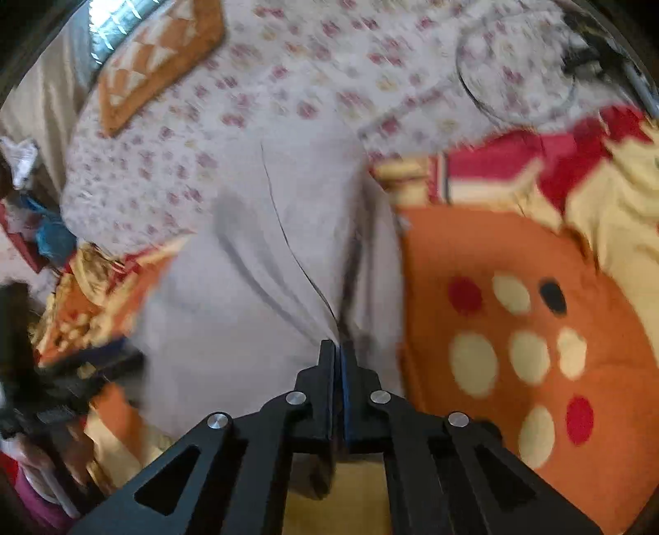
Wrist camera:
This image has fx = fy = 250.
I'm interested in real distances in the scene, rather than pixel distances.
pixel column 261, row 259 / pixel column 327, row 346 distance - 9.0 centimeters.
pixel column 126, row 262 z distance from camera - 50.7 centimeters.
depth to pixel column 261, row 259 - 17.4 centimeters.
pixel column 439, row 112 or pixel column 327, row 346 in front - Pixel column 327, row 346.
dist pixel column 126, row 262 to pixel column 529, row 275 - 78.8 centimeters.
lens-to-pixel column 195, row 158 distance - 37.1 centimeters.
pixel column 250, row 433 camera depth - 6.1 centimeters.
